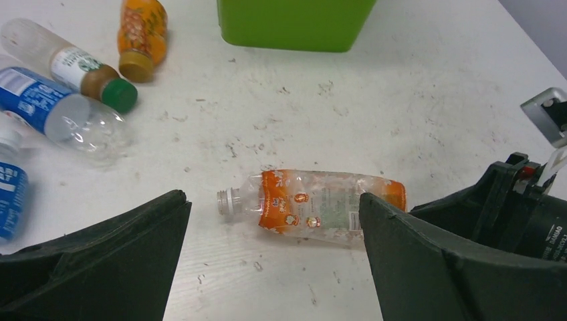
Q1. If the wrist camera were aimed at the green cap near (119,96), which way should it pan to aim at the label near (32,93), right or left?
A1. left

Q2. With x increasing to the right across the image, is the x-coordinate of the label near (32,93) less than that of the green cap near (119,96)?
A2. yes

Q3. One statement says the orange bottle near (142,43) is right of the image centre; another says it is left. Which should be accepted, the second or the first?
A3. the second

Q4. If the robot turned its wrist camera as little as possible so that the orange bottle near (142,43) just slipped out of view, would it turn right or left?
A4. right

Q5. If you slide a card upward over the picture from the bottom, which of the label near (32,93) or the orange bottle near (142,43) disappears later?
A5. the orange bottle

